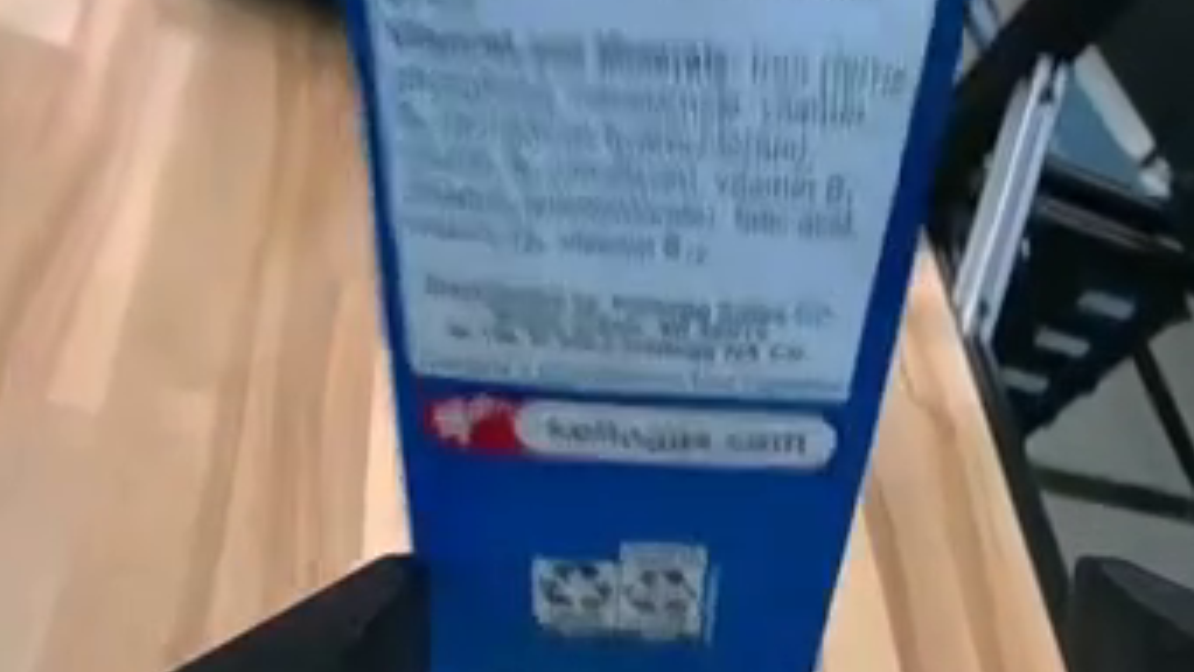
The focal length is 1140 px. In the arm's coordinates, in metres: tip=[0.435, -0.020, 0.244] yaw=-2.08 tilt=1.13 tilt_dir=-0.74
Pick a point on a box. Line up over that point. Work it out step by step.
Box: at (639, 267)
Where the gripper would land: (761, 619)
Gap right in the picture ≈ -0.024 m
Gap up in the picture ≈ 0.013 m
Picture right, in the arm's axes = (cos(yaw), sin(yaw)) = (cos(-2.08), sin(-2.08)) = (-0.487, -0.873)
Picture up, in the arm's axes = (-sin(yaw), cos(yaw)) = (0.873, -0.487)
Move = gap right * picture right + gap up * picture up = -0.024 * (-0.487, -0.873) + 0.013 * (0.873, -0.487) = (0.023, 0.015) m
Target = tip + move = (0.435, -0.020) + (0.023, 0.015) = (0.458, -0.005) m
Distance to move = sqrt(0.023^2 + 0.015^2) = 0.027 m
Lined up before the move (within 0.02 m)? 0.027 >= 0.02, so no
